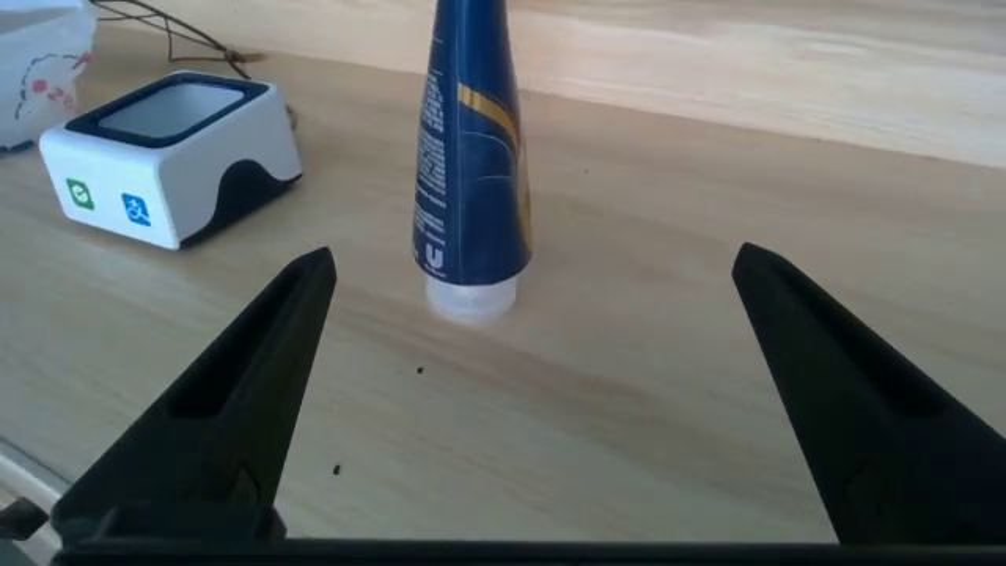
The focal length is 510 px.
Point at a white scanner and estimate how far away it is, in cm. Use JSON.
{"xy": [165, 158], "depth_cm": 27.4}
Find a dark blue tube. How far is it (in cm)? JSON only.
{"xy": [469, 158], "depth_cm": 19.9}
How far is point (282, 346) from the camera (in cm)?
8.9
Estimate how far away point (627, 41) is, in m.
0.494
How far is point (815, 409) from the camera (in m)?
0.091
